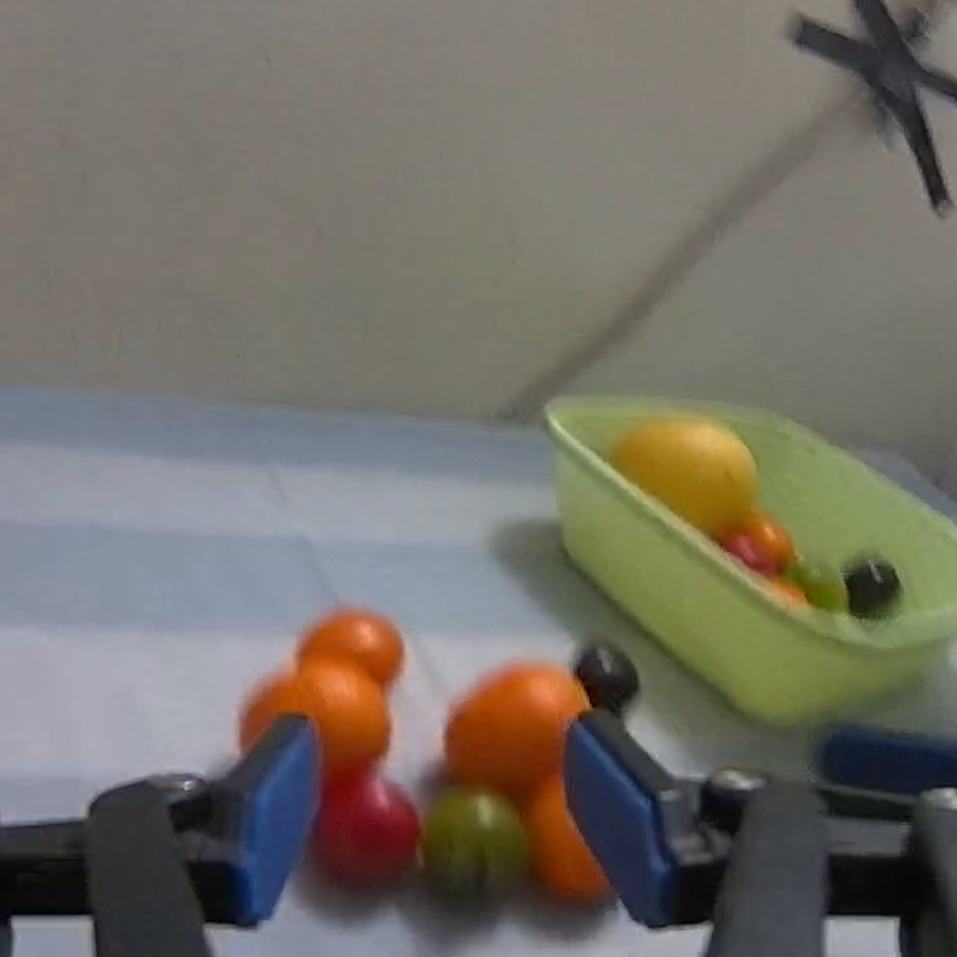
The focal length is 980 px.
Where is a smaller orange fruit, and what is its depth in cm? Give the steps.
Location: (353, 635)
Edge pixels: (308, 627), (403, 656)
Apparent span = sqrt((403 - 308)^2 + (656 - 627)^2) = 99 px
True span: about 2.9 cm
Distance = focal length * true span / apparent span = 980 * 2.9 / 99 = 28.7 cm
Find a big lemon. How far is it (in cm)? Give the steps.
Location: (697, 467)
Edge pixels: (638, 425), (754, 509)
Apparent span = sqrt((754 - 638)^2 + (509 - 425)^2) = 143 px
True span: about 5.9 cm
Distance = focal length * true span / apparent span = 980 * 5.9 / 143 = 40.4 cm
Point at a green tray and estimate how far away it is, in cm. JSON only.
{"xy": [783, 664], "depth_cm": 31.3}
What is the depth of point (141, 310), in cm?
42.2
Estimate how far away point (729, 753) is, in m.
0.314
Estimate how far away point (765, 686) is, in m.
0.322
